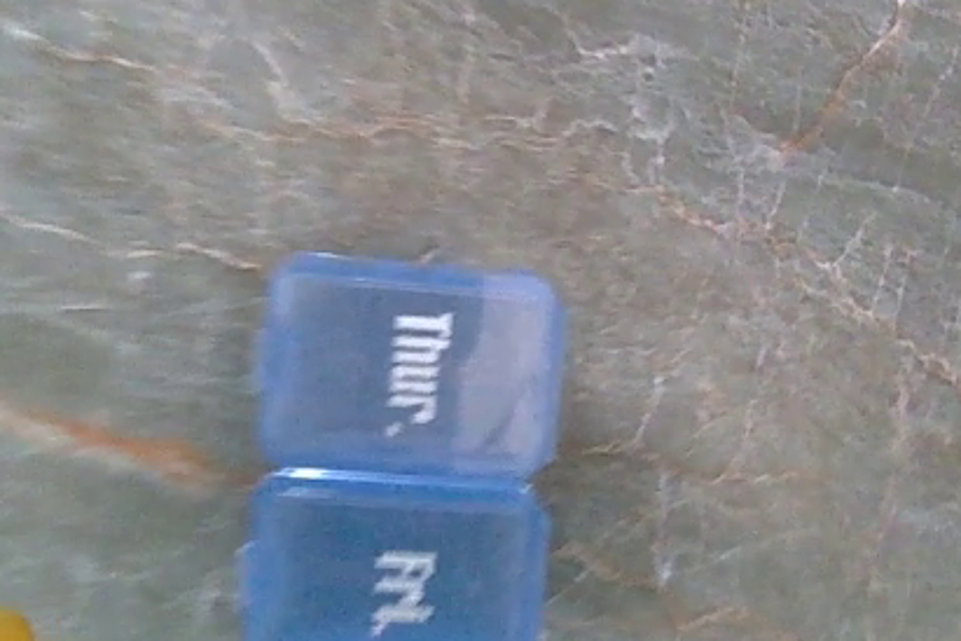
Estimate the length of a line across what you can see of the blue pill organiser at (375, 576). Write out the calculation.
Physical size ≈ 4.0 cm
Opposite edges: (239, 574), (543, 581)
Size in the image = √((543 - 239)² + (581 - 574)²) = 304 px
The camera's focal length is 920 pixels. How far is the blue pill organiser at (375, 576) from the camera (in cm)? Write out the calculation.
Depth = focal length × physical size / size in the image = 920 × 4.0 / 304 = 12.1 cm
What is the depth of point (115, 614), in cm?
13.7
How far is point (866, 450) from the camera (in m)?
0.154
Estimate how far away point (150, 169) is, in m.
0.137
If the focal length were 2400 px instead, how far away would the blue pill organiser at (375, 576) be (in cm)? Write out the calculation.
Depth = focal length × physical size / size in the image = 2400 × 4.0 / 304 = 31.6 cm
